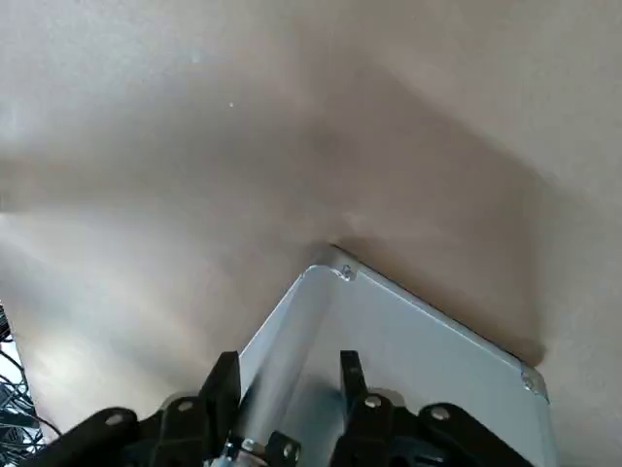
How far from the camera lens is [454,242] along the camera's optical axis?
0.637 feet

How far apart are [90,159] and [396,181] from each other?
0.195 meters

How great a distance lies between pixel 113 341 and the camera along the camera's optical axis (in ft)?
1.333

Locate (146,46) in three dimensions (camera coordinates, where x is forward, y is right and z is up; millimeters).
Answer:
(182, -81, 92)

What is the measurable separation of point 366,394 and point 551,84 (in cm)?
12.9

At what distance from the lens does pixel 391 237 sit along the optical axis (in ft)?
0.673

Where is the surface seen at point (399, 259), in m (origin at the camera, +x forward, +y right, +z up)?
(0.212, 0.049, -0.014)

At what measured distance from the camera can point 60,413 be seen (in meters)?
0.663

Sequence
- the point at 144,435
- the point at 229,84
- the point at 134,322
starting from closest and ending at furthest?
the point at 144,435 → the point at 229,84 → the point at 134,322

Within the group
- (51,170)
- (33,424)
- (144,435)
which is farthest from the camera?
(33,424)

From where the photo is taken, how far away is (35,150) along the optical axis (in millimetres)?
255

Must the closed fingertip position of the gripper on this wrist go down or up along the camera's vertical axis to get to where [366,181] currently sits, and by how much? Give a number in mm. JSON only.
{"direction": "up", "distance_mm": 82}

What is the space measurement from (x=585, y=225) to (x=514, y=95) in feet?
0.229

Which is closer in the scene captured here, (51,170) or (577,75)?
(577,75)

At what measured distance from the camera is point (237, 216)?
0.762ft

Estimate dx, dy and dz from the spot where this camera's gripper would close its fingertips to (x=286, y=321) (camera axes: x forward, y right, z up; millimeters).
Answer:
(14, -3, 16)

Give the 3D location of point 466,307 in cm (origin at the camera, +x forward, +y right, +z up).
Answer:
(21.8, 9.0, -4.2)

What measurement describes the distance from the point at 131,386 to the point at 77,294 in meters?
0.172

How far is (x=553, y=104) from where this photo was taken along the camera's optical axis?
0.143m

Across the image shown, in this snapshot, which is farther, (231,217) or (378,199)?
(231,217)

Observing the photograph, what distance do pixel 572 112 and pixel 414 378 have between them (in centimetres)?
12.9

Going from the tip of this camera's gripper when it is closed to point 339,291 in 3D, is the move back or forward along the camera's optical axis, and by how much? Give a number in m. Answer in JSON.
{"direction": "forward", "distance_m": 0.033}

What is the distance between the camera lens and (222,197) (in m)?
0.227

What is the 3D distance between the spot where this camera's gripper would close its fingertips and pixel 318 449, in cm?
3.3

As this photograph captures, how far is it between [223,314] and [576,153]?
0.255 m

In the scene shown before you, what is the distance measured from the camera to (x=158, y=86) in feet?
0.634

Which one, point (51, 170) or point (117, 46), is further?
point (51, 170)
